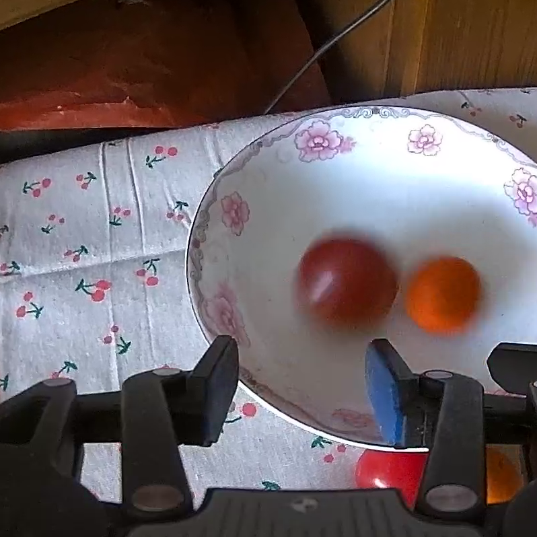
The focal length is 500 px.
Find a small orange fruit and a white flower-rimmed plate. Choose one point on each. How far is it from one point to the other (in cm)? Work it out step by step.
Small orange fruit: pixel (443, 294), depth ≈ 19.8 cm
White flower-rimmed plate: pixel (394, 132), depth ≈ 26.7 cm
Offset across the image ≈ 8.0 cm
Depth offset = 26.7 − 19.8 = 6.9 cm
Total distance = √(offset across the image² + depth offset²) = √(8.0² + 6.9²) = 10.6 cm
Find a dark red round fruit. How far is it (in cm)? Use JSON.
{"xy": [347, 280], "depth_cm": 20.7}
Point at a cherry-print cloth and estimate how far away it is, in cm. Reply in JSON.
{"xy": [31, 277], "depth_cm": 23.1}
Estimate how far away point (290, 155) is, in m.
0.26
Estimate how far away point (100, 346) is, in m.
0.21
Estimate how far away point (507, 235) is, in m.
0.24
